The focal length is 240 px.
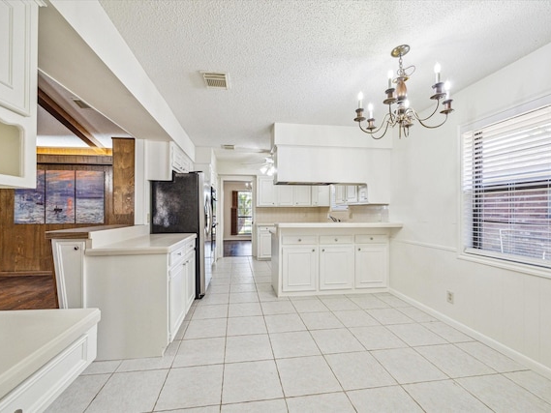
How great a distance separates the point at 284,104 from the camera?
111 inches

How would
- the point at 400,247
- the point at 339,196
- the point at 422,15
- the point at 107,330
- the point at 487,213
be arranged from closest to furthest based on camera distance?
1. the point at 422,15
2. the point at 107,330
3. the point at 487,213
4. the point at 400,247
5. the point at 339,196

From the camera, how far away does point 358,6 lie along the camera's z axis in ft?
4.80

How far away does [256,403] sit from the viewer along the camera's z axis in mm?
1518

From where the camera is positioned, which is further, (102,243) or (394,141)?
(394,141)

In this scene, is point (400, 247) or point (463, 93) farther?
point (400, 247)

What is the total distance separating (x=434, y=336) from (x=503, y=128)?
1.98 metres

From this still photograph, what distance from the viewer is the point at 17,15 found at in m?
0.88

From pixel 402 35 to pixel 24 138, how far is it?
2.20m

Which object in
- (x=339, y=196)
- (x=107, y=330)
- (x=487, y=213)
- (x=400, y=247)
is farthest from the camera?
(x=339, y=196)

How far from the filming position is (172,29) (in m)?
1.61

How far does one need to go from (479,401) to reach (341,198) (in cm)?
350

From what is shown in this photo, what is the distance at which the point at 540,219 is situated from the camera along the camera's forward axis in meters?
1.94

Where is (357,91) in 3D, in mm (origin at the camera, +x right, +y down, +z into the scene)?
(829, -1171, 2518)

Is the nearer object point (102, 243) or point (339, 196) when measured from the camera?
point (102, 243)

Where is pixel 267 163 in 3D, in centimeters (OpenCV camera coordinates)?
(-17, -86, 492)

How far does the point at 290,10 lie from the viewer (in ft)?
4.84

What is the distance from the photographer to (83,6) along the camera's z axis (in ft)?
4.03

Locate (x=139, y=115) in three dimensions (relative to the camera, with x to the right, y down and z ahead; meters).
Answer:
(-1.25, -0.83, 2.19)

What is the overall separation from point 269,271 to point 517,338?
11.2ft

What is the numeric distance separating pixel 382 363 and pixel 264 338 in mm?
1001

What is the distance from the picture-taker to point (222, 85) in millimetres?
2311

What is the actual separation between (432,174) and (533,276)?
4.25 ft
